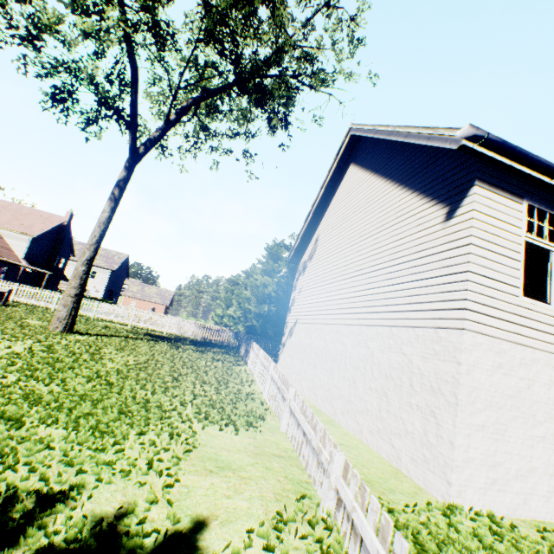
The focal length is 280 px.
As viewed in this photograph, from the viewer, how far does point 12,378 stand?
520cm

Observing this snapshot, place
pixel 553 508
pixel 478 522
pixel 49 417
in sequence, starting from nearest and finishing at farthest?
pixel 478 522 < pixel 49 417 < pixel 553 508

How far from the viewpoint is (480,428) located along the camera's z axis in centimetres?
437

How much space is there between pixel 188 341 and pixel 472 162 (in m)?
18.3

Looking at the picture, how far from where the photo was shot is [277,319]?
26.1 m

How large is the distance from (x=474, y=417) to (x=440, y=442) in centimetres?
67

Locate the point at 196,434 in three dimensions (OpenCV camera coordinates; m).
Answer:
(-1.30, 2.56, 4.51)

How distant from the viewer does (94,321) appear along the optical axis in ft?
60.7

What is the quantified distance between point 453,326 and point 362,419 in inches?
124

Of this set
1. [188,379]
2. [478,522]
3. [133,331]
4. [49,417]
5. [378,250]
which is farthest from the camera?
[133,331]

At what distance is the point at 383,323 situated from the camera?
663cm

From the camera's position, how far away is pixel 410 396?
525 centimetres

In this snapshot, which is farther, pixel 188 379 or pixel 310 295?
pixel 310 295

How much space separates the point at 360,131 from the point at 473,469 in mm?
9922

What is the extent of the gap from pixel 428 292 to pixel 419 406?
2.15m

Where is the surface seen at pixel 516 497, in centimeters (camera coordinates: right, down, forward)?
(376, 346, 435)

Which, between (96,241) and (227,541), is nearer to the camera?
(227,541)

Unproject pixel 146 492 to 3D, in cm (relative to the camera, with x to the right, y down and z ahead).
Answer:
(-148, 244, 314)

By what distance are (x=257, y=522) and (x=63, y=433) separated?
2.89 m

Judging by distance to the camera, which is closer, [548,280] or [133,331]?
[548,280]

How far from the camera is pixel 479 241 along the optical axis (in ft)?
16.2

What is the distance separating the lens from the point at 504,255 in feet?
16.5

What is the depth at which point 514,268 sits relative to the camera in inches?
199
